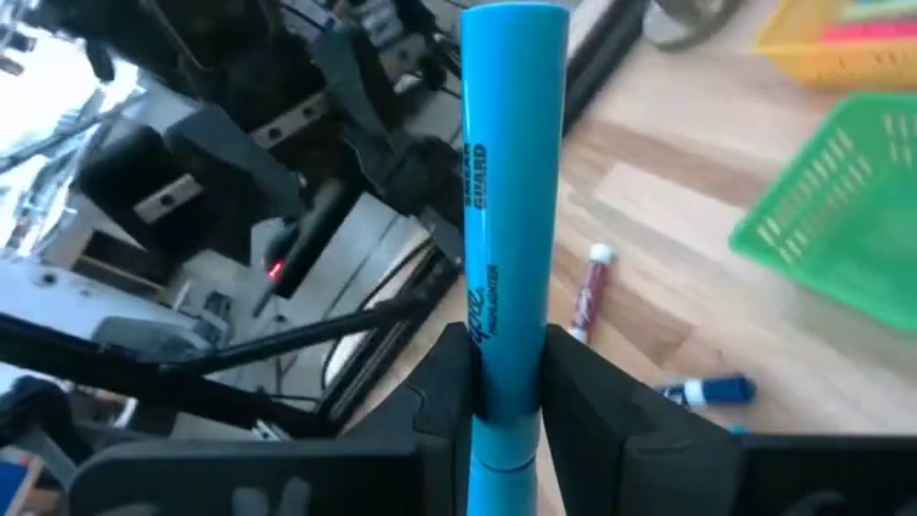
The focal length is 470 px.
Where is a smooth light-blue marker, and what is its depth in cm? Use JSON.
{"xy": [513, 33], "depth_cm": 6.6}
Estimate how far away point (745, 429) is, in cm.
27.4
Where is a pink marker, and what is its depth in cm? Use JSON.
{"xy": [599, 252], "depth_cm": 41.0}
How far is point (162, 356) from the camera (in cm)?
50.2
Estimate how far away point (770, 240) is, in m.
0.28
